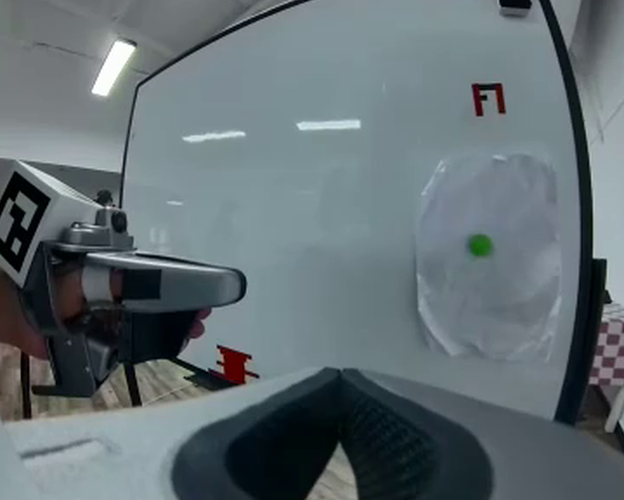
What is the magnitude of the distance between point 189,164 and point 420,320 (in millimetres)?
627

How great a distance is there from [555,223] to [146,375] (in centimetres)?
275.6

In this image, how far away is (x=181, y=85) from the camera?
65.5cm

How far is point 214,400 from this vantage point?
7.8 centimetres

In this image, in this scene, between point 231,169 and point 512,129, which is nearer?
point 512,129

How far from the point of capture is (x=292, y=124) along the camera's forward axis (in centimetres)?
47.7

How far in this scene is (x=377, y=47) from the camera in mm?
393

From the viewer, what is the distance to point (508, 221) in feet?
1.01

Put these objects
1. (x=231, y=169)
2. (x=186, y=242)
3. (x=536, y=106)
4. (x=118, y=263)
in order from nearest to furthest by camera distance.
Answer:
(x=118, y=263), (x=536, y=106), (x=231, y=169), (x=186, y=242)

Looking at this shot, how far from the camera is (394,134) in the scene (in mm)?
387

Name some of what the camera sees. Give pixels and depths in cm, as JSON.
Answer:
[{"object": "whiteboard", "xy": [305, 197], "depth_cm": 46.5}]

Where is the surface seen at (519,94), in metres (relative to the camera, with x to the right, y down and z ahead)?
(0.313, -0.239, 0.291)

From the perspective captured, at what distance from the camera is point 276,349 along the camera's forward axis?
0.51m

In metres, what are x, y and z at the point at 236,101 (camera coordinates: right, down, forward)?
(-0.179, -0.338, 0.547)

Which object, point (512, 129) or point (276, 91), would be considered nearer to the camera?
point (512, 129)

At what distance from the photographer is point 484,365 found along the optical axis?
33.0cm

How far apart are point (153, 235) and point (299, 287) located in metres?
0.50

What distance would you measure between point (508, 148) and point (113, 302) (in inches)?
19.00
